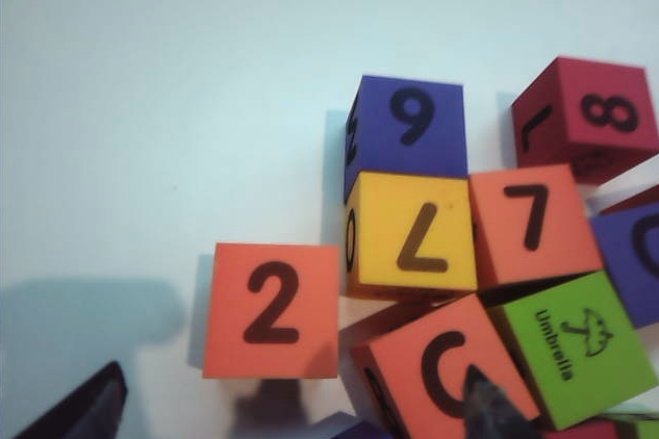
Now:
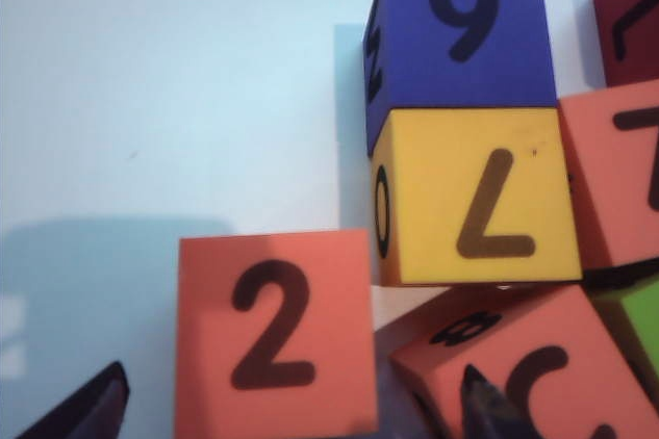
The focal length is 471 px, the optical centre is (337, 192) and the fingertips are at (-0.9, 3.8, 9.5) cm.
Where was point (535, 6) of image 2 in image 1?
[458, 115]
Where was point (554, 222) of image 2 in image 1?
[461, 252]
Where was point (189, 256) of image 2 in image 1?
[222, 254]
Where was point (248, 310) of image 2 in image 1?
[257, 292]
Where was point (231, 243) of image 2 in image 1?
[250, 248]
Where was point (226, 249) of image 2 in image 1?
[246, 251]
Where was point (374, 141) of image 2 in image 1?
[348, 193]
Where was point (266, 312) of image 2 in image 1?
[269, 294]
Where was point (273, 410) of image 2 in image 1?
[269, 358]
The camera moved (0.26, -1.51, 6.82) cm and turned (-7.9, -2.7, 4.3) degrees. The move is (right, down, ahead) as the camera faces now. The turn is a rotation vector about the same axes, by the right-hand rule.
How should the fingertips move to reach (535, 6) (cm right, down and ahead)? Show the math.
In image 1: (458, 115)
Lens distortion: small
With the camera's turn undone = (458, 115) rotated by (7.9, 2.7, -4.3) degrees = (478, 35)
Disparity in x = 478 - 535 = -57 px
Pixels from centre = 478 - 337 = 141 px
Depth = (focal length * move right - pixels from centre * move ahead) / disparity = (471 * 0.26 - 141 * 6.82) / (-57) = (122.46 - 961.62) / (-57) = -839.16 / (-57) = 14.7 cm
Right of the camera = (x - centre x) * depth / focal length = (535 - 337) * 14.7 / 471 = 6.2 cm
Down from the camera = (y - centre y) * depth / focal length = (6 - 192) * 14.7 / 471 = -5.8 cm
Offset = (right, down, depth) - fingertips = (6.2, -5.8, 14.7) - (-0.9, 3.8, 9.5) = (7.1, -9.6, 5.2) cm
Would closing now pinch that exact spot? no
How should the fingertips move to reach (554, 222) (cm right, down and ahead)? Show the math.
In image 1: (461, 252)
Lens distortion: small
With the camera's turn undone = (461, 252) rotated by (7.9, 2.7, -4.3) degrees = (486, 177)
Disparity in x = 486 - 554 = -68 px
Pixels from centre = 486 - 337 = 149 px
Depth = (focal length * move right - pixels from centre * move ahead) / disparity = (471 * 0.26 - 149 * 6.82) / (-68) = (122.46 - 1016.18) / (-68) = -893.72 / (-68) = 13.1 cm
Right of the camera = (x - centre x) * depth / focal length = (554 - 337) * 13.1 / 471 = 6.0 cm
Down from the camera = (y - centre y) * depth / focal length = (222 - 192) * 13.1 / 471 = 0.8 cm
Offset = (right, down, depth) - fingertips = (6.0, 0.8, 13.1) - (-0.9, 3.8, 9.5) = (6.9, -3.0, 3.6) cm
Would closing now pinch that exact spot? no
